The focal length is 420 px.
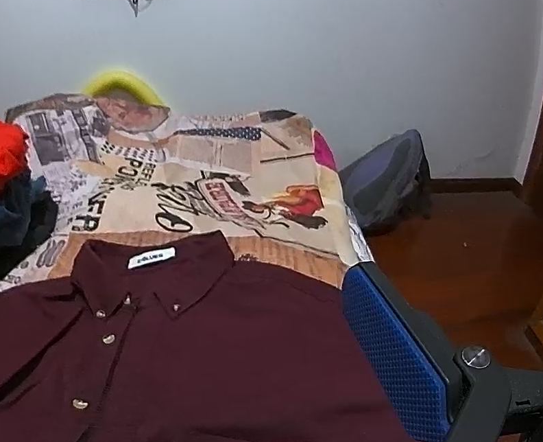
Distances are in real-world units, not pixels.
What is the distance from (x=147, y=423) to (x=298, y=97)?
159.1cm

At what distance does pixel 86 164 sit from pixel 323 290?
53.1 cm

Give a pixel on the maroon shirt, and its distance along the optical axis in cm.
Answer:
(160,394), 32.9 cm

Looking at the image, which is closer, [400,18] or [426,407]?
[426,407]

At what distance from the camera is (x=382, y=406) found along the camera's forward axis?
0.331 metres

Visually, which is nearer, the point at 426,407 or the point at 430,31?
the point at 426,407

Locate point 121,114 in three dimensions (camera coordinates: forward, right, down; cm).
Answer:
(93.8, -35.5, -25.2)

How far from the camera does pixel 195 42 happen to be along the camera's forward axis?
1531mm

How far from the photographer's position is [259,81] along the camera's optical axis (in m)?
1.660

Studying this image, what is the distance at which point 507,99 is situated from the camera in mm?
1924

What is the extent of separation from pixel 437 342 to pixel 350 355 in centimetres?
32.2

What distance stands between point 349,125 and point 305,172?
100.3 centimetres

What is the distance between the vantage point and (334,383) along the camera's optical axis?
14.04 inches

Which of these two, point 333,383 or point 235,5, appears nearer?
point 333,383

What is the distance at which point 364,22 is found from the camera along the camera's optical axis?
1.607 metres

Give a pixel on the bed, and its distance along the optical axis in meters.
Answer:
(243,188), 0.844 meters

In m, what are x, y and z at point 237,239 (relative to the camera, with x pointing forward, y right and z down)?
(0.569, -0.045, 0.025)

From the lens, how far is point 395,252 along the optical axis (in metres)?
1.618

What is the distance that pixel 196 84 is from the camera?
162.2 cm
